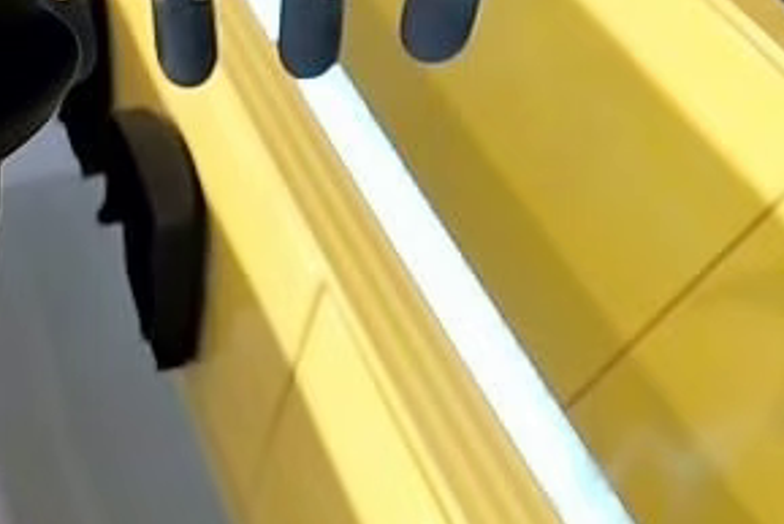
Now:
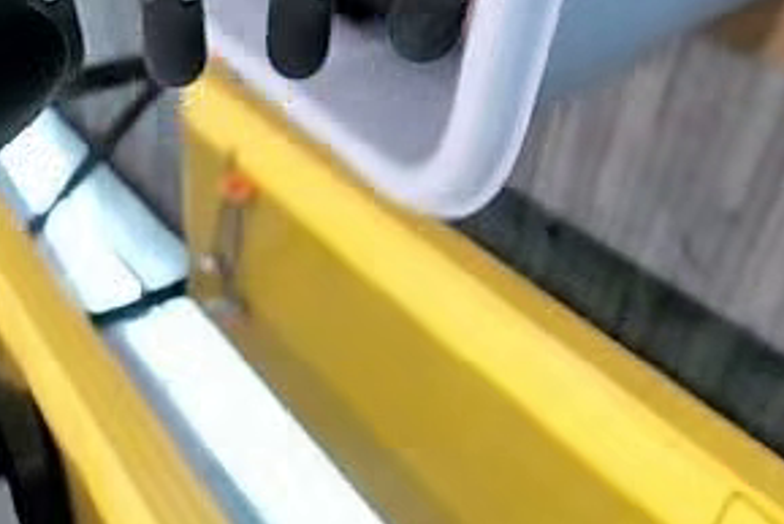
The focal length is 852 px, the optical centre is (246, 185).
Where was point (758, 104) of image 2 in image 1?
out of view
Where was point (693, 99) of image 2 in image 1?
out of view
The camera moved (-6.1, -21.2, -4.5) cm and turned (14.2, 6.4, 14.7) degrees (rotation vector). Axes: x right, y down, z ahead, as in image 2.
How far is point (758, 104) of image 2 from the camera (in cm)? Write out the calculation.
Match in image 1: out of view, so can't triangulate
Estimated depth ≈ 73.3 cm
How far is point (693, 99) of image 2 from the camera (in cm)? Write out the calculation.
Match in image 1: out of view, so can't triangulate
Estimated depth ≈ 78.0 cm
